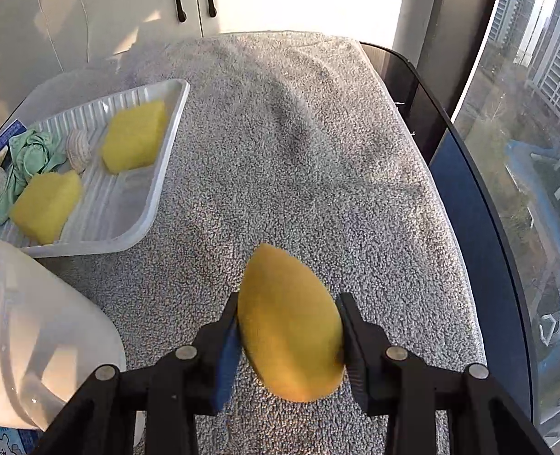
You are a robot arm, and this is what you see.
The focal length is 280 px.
- the white ribbed plastic tray near column 124, row 214 z distance from camera (cm): 19.2
- camera depth of the yellow egg-shaped sponge near column 292, row 326 (cm): 8.8
- sensor-to-pixel column 96, row 162 distance (cm): 22.8
- distance from pixel column 249, row 273 to the white ribbed plastic tray near column 124, row 214 (cm): 14.1
- depth to pixel column 437, row 52 (cm): 40.5
- closer to camera (pixel column 180, row 9 vs pixel column 495, row 256): pixel column 495, row 256
- depth of pixel column 299, row 198 (cm): 19.8
- foreground pick, pixel column 428, row 52 vs pixel column 249, row 273: pixel column 249, row 273
